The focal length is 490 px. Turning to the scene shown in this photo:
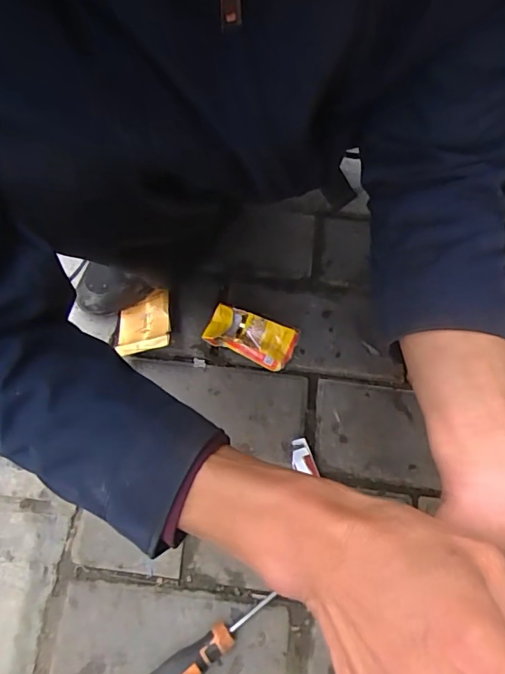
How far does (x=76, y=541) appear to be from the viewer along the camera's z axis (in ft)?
1.735

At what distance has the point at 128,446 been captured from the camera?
0.260 meters

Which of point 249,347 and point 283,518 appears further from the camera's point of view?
point 249,347

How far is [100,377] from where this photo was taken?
0.284 meters

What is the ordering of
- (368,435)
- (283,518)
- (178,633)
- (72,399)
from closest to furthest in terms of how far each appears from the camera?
(283,518) < (72,399) < (178,633) < (368,435)

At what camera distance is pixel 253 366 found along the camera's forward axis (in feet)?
2.030

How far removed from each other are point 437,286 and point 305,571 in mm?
190

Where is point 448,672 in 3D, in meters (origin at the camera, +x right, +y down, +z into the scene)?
(0.075, 0.128, 0.187)

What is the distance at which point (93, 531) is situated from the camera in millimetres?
535

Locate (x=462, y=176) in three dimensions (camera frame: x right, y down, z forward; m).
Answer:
(0.143, -0.110, 0.335)

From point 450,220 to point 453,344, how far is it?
0.293 feet

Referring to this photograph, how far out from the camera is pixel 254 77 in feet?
0.752

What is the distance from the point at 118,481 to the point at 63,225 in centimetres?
14.0

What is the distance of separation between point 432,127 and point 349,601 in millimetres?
278

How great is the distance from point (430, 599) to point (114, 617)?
1.340ft

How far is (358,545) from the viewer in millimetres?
226

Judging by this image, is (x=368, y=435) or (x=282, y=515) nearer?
(x=282, y=515)

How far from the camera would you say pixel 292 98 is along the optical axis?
23.6 centimetres

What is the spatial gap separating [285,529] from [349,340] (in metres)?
0.425

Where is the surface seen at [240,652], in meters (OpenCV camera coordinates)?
(-0.011, 0.314, 0.487)

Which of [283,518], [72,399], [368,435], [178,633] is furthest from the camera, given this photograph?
[368,435]

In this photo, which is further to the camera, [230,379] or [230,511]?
[230,379]

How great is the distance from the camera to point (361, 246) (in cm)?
71.7
